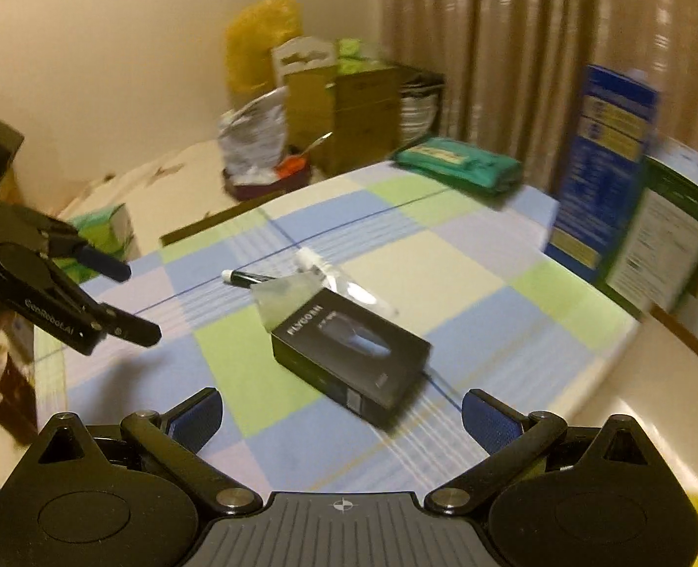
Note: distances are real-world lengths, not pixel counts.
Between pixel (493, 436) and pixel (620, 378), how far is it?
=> 30.4 cm.
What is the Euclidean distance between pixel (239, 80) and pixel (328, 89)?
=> 53.7 cm.
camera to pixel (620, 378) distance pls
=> 28.7 cm.
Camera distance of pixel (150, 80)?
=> 124.2 cm.
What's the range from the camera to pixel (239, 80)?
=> 134.8 cm.
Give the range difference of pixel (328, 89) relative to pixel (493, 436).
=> 98.0 cm.
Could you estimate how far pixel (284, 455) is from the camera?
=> 27.5 cm.
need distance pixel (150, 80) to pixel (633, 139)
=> 167.2 cm.
